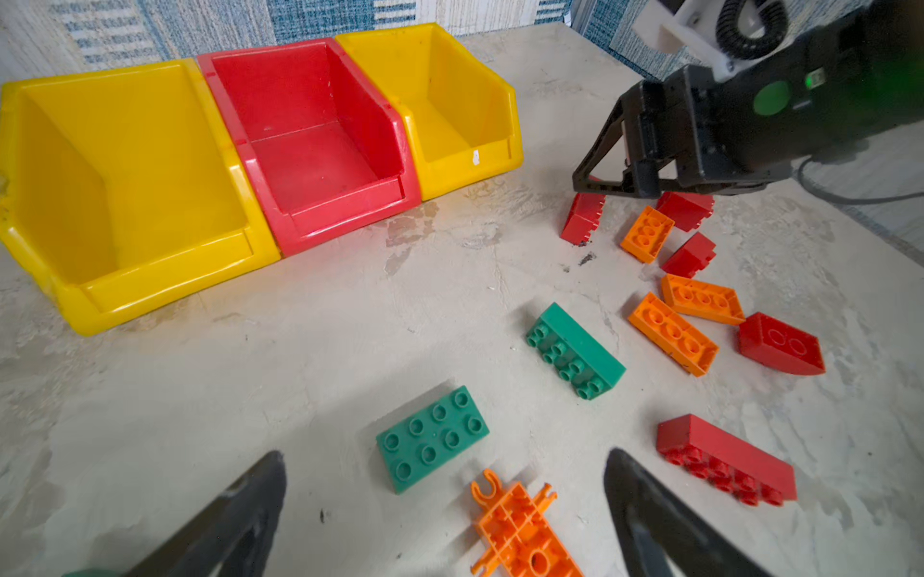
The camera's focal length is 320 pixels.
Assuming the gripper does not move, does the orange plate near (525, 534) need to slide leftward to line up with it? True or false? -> true
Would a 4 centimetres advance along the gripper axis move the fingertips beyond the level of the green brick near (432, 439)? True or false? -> false
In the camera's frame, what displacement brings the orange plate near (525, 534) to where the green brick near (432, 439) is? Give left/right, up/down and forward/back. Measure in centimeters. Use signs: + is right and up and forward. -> [-5.1, 3.9, 2.0]
